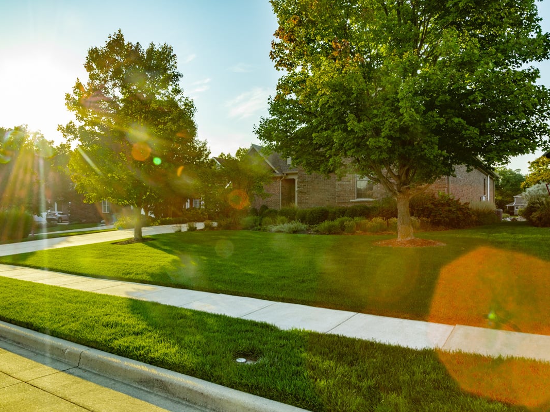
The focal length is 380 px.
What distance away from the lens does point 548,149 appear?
33.3 feet

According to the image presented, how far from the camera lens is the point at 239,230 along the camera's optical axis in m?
20.6

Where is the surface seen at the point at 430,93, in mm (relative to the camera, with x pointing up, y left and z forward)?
(2852, -3924, 9627)

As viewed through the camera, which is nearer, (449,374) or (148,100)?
(449,374)

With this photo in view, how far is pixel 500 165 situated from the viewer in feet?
35.5

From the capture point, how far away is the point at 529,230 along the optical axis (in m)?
15.0

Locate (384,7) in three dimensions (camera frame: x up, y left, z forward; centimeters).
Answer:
(602, -330, 1147)

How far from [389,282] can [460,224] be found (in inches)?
493

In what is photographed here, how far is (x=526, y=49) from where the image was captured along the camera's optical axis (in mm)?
9471

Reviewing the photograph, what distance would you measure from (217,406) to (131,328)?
2128 millimetres

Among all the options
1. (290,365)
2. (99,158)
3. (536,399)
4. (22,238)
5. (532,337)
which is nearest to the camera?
(536,399)

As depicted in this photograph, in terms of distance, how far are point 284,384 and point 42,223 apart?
134 feet

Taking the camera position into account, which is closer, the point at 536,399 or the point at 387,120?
the point at 536,399

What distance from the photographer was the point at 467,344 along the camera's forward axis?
432 centimetres

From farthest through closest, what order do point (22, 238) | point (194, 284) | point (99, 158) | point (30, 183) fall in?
1. point (30, 183)
2. point (22, 238)
3. point (99, 158)
4. point (194, 284)

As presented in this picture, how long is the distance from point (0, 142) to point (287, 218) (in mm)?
30986

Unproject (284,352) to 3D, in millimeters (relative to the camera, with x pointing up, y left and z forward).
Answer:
(-1584, -104, 4074)

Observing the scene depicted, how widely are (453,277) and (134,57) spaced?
14720 mm

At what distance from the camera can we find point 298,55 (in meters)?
12.0

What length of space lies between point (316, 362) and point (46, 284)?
6.99m

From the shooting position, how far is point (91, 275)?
9.11m

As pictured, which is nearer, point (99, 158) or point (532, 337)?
point (532, 337)

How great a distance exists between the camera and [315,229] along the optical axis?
728 inches
